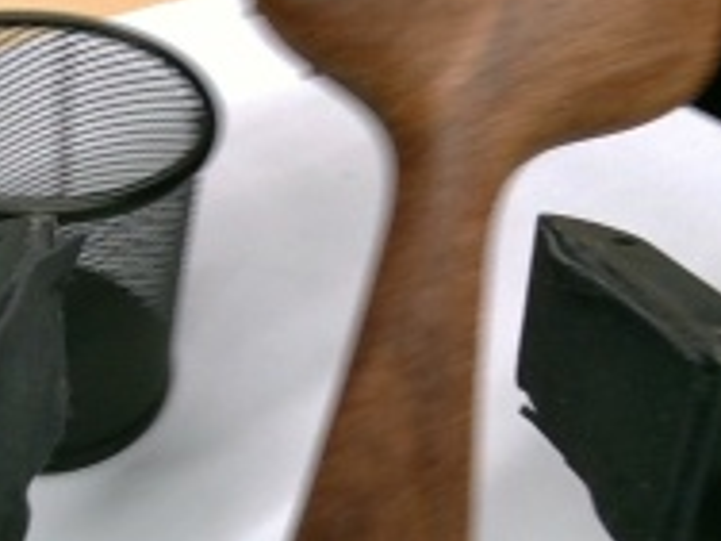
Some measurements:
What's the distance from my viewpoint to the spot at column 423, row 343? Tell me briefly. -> About 4.9 inches from the camera.
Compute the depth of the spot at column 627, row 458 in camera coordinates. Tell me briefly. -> About 3.5 inches from the camera.
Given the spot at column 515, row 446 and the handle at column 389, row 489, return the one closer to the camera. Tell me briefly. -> The handle at column 389, row 489, I think.
